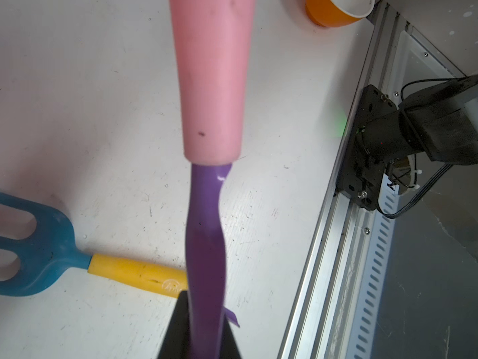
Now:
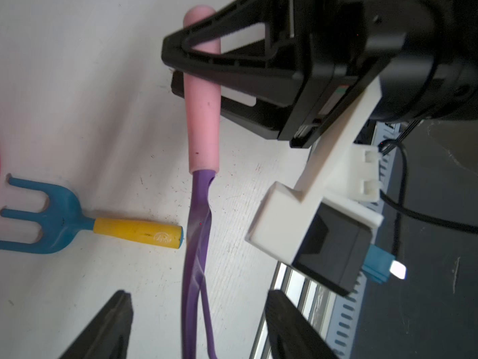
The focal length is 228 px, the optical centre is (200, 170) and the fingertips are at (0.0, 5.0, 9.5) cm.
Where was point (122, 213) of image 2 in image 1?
[123, 249]
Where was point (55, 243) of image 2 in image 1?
[33, 282]
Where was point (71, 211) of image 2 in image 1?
[62, 242]
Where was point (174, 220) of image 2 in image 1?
[182, 263]
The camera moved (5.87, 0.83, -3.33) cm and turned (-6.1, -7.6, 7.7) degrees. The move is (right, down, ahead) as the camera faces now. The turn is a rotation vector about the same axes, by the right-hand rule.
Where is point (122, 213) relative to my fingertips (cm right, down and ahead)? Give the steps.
In image 1: (123, 249)
Lens distortion: small
Corrected for the turn = (123, 249) rotated by (6.1, 7.6, -7.7) degrees = (166, 228)
Parallax in x = 166 - 122 = 44 px
Pixels from centre = 166 - 200 = -34 px
Depth = (focal length * move right - pixels from centre * move ahead) / parallax = (228 * 5.87 - (-34) * (-3.33)) / 44 = (1338.36 - 113.22) / 44 = 1225.14 / 44 = 27.8 cm
Right of the camera ≈ -9.4 cm
Down from the camera ≈ 4.9 cm
Offset = (right, down, depth) - fingertips = (-9.4, 4.9, 27.8) - (0.0, 5.0, 9.5) = (-9.4, -0.1, 18.3) cm
Between the fingers? no
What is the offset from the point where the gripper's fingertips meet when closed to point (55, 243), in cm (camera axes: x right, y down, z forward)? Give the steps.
In image 1: (33, 282)
Lens distortion: small
Corrected for the turn = (33, 282) rotated by (6.1, 7.6, -7.7) degrees = (94, 263)
Parallax in x = 94 - 55 = 39 px
Pixels from centre = 94 - 200 = -106 px
Depth = (focal length * move right - pixels from centre * move ahead) / parallax = (228 * 5.87 - (-106) * (-3.33)) / 39 = (1338.36 - 352.98) / 39 = 985.38 / 39 = 25.3 cm
Right of the camera ≈ -16.1 cm
Down from the camera ≈ 7.6 cm
Offset = (right, down, depth) - fingertips = (-16.1, 7.6, 25.3) - (0.0, 5.0, 9.5) = (-16.1, 2.6, 15.8) cm
Between the fingers? no
